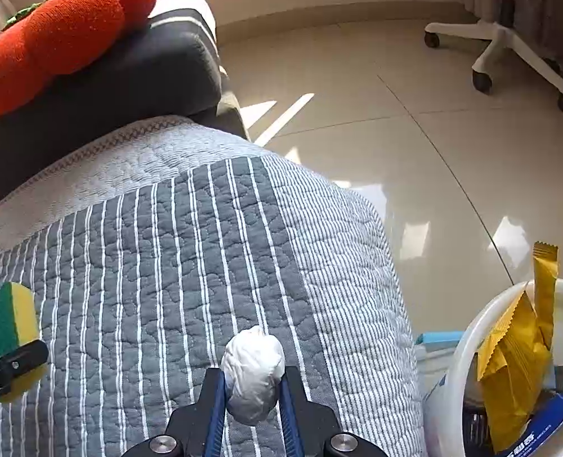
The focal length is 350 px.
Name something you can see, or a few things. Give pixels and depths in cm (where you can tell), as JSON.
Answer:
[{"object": "yellow wrapper", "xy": [515, 350], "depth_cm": 17.0}, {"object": "crumpled white paper ball", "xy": [253, 381], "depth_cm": 11.5}, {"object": "blue box", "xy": [537, 443]}]

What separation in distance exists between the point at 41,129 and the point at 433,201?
0.704 metres

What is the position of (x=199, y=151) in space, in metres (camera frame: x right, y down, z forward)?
(-0.092, -0.091, 0.387)

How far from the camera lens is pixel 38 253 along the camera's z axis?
1.122 feet

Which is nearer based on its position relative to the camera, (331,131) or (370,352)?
(370,352)

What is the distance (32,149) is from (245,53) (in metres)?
0.965

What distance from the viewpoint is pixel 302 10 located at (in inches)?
49.31

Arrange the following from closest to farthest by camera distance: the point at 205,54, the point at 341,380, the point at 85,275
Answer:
the point at 341,380 → the point at 85,275 → the point at 205,54

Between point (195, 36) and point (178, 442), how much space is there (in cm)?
50.5

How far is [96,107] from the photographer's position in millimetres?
431

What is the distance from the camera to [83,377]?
24.9cm

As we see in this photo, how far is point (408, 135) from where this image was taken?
77.5cm

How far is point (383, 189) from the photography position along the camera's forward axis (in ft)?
2.237

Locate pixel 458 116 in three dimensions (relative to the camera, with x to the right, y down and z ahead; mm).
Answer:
(465, -311, 803)

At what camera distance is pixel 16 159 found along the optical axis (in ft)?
1.445

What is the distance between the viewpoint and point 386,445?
184mm

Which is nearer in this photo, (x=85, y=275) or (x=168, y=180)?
(x=85, y=275)

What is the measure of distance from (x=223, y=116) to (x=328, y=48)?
2.643 ft
